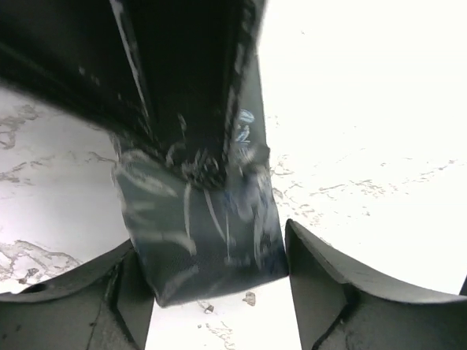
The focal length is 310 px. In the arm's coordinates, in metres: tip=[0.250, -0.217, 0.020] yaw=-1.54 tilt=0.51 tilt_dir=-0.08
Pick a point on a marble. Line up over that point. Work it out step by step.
Marble: pixel (369, 96)
Spot straight below the gripper: (223, 229)
Gap right in the image ≈ 0.070 m
Gap up in the image ≈ 0.060 m
Image right, in the arm's axes = (cos(yaw), sin(yaw)) = (cos(-1.54), sin(-1.54)) = (0.031, -1.000)
Image up, in the arm's axes = (-sin(yaw), cos(yaw)) = (1.000, 0.031)
Move = gap right · image right + gap up · image up = 0.070 · (0.031, -1.000) + 0.060 · (1.000, 0.031) = (0.062, -0.068) m
New position = tip + move = (0.250, -0.217) + (0.062, -0.068) = (0.312, -0.285) m
Length of the move = √(0.062² + (-0.068)²) = 0.092 m
Lined up before the move (within 0.02 m)? 0.092 ≥ 0.02, so no
